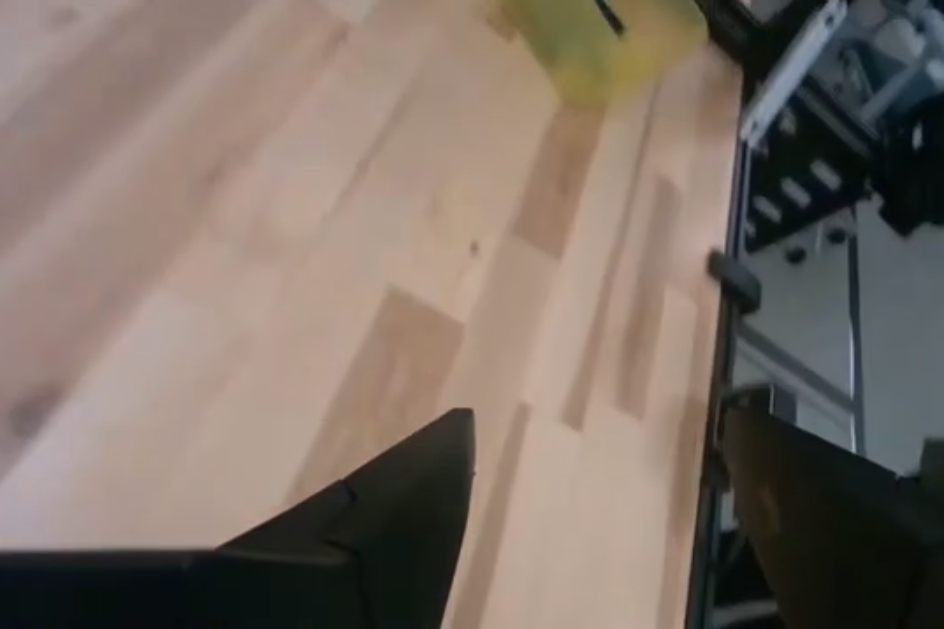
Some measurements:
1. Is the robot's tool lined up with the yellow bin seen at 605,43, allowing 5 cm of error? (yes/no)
no
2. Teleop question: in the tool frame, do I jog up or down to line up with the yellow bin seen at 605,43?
up
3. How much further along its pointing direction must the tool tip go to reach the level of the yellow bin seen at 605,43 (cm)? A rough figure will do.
34 cm
